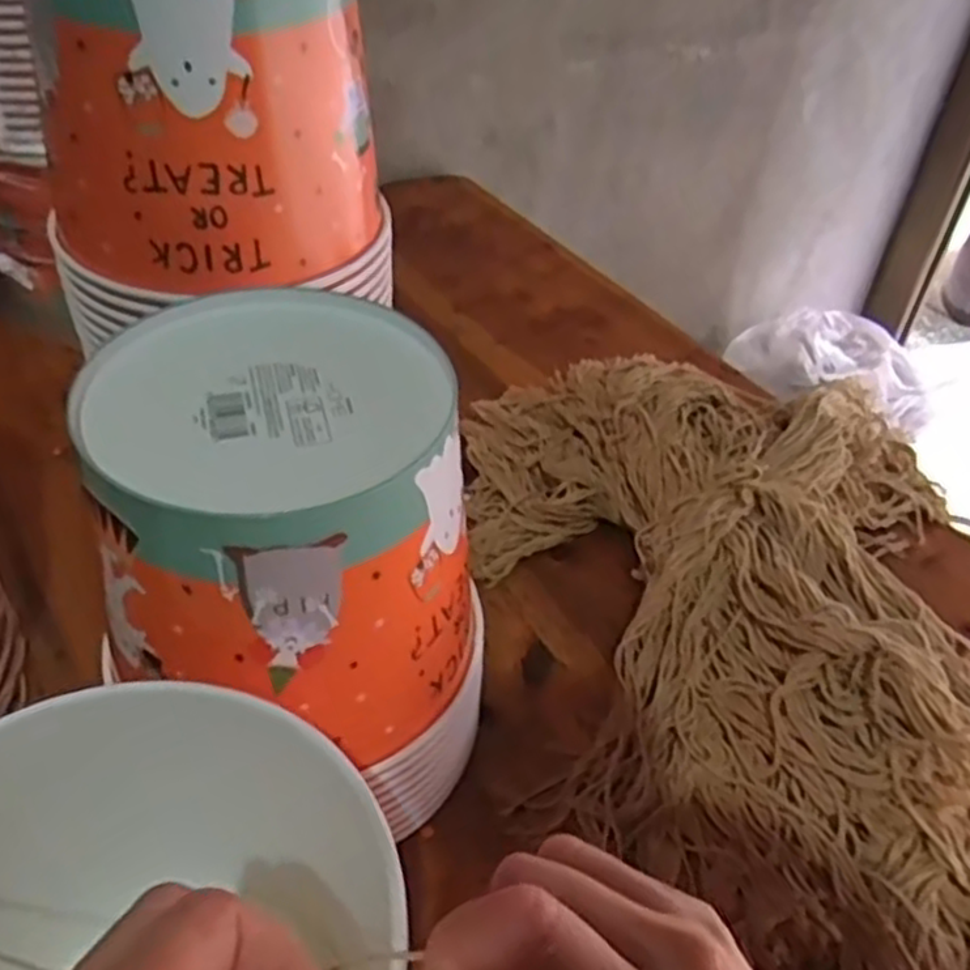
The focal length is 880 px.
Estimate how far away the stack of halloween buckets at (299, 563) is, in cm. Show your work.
Edges: (397, 311), (397, 840)
True size ≈ 22.0 cm
Apparent size = 840 - 311 = 529 px
Distance = focal length * true size / apparent size = 880 * 22.0 / 529 = 36.6 cm
